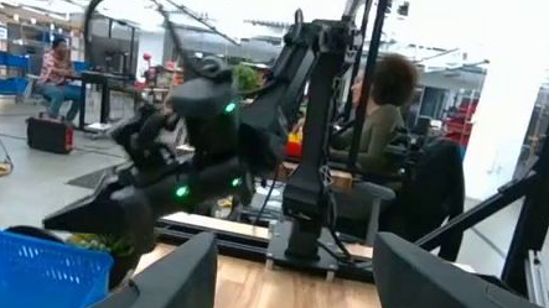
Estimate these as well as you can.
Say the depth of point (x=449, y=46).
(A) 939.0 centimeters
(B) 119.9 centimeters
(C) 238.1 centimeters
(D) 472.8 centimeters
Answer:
(D)
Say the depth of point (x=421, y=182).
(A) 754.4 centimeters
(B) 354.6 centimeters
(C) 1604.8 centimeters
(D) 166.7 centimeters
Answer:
(D)
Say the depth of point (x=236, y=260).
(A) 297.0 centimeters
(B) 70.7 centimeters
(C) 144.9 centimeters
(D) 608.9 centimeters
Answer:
(B)
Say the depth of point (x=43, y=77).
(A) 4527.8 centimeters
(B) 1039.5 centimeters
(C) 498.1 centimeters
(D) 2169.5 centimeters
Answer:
(C)
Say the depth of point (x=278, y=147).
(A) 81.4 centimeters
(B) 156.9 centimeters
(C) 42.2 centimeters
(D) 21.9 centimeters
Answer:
(C)
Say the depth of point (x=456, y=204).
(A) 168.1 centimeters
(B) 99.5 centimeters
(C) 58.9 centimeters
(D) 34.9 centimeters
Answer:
(A)
